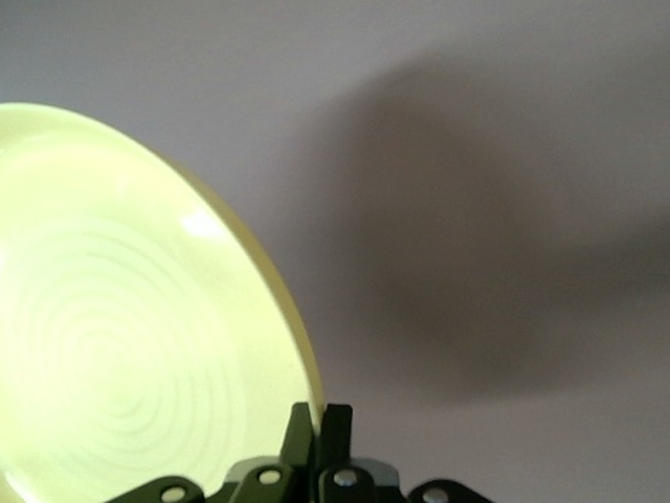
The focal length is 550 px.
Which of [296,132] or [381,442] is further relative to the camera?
[381,442]

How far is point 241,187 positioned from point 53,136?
0.180 meters

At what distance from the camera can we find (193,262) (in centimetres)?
17.2

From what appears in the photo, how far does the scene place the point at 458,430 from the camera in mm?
343

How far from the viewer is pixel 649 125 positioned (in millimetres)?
239

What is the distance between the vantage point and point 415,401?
13.77 inches

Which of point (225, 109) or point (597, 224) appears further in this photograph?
point (225, 109)

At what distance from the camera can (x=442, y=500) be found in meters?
0.107

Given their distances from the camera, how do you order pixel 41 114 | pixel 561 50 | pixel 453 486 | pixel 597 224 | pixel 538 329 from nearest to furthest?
pixel 453 486 → pixel 41 114 → pixel 561 50 → pixel 597 224 → pixel 538 329

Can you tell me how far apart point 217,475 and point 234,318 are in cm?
5.9

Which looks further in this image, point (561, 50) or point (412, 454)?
point (412, 454)

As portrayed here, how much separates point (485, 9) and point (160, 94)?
20.7cm

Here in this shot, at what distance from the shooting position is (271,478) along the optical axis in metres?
0.119

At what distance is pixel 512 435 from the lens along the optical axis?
1.075 feet

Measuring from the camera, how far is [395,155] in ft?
0.975

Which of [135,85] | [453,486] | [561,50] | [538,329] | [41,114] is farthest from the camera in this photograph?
[135,85]

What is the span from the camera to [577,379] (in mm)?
297

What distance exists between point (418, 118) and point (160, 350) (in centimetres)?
17.3

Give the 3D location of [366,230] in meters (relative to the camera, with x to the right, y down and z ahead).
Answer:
(0.019, -0.013, 0.321)

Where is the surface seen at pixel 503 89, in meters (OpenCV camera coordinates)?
(0.082, -0.079, 0.261)

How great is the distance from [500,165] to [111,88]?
25.9cm

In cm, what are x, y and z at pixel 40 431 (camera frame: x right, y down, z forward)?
(-11.6, 7.1, 22.2)

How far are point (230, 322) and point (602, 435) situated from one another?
0.779 feet
